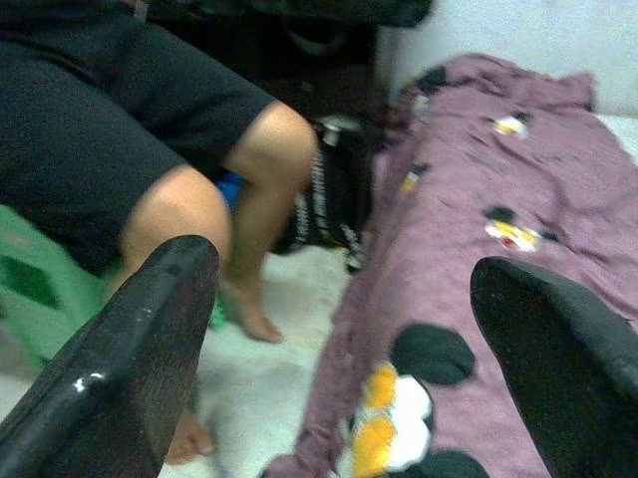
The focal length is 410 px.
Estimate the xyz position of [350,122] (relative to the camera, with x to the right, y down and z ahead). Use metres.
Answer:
(0.073, -0.292, 1.022)

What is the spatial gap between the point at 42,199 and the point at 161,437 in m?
0.47

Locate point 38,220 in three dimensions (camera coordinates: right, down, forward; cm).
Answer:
(-33.3, -2.1, 47.3)

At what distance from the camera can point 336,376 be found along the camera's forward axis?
865 millimetres

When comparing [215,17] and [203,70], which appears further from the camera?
[215,17]

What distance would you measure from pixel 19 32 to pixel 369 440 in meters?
0.62

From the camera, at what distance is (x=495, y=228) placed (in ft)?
2.09

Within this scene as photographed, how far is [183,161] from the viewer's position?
480mm

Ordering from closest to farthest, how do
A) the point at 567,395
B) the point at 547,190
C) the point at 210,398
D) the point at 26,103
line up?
the point at 567,395, the point at 26,103, the point at 547,190, the point at 210,398

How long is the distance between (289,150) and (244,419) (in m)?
0.55

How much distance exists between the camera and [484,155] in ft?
2.74

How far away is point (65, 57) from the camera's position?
1.713 feet

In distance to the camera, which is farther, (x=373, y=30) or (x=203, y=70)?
(x=373, y=30)

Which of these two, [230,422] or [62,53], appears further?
[230,422]

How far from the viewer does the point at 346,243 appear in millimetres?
1225

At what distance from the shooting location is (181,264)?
0.262 ft

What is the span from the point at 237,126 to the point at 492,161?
51.6 cm

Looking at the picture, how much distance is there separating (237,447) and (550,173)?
80.6 cm

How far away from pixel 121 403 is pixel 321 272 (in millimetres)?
1125

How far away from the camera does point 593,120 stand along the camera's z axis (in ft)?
3.26

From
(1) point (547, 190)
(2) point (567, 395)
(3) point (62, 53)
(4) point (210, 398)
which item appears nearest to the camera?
(2) point (567, 395)

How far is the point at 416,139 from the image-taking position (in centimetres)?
100.4

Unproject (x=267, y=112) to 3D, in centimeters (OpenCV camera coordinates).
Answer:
(-8.2, -19.3, 61.6)
